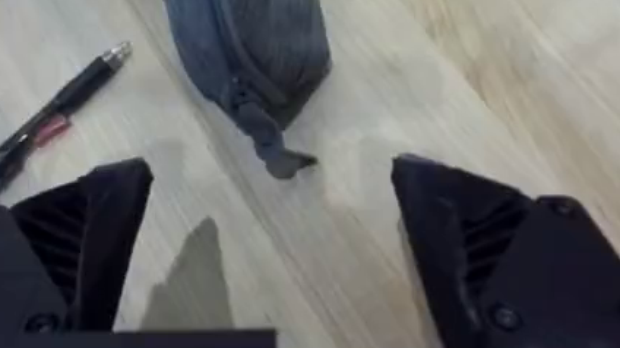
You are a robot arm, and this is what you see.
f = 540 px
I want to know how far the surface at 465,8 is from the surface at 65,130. 238 millimeters
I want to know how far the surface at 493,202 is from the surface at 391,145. 137 millimeters
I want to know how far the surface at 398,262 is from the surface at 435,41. 124 millimeters
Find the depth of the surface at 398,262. 274 millimeters
